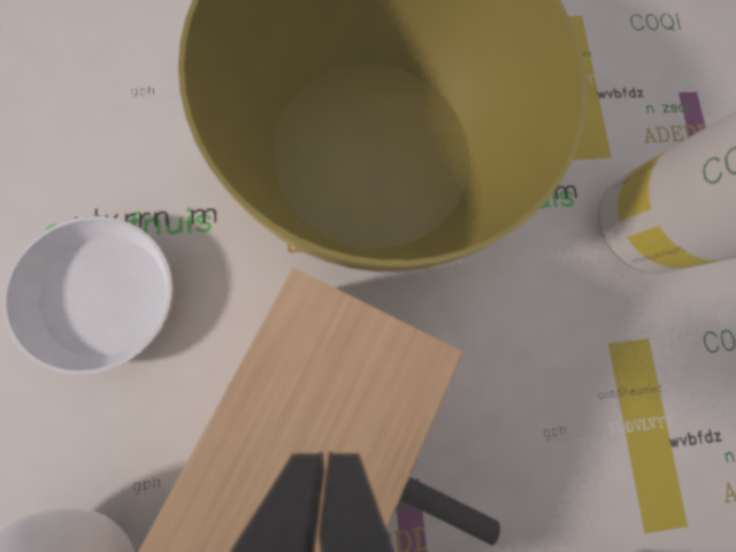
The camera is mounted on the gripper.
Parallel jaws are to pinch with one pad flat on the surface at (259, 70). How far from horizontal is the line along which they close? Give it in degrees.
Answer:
22°
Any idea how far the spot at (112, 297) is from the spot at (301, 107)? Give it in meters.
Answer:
0.123 meters
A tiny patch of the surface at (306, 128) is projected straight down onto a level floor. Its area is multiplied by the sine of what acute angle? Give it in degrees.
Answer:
90°
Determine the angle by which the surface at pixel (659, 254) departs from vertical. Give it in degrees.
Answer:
0°
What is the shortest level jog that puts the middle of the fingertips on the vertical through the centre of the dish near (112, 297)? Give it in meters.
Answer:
0.108 meters
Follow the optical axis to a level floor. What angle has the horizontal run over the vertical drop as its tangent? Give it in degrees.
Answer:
11°
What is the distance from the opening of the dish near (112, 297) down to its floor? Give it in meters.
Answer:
0.011 meters
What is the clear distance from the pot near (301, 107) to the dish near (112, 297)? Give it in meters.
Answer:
0.045 meters
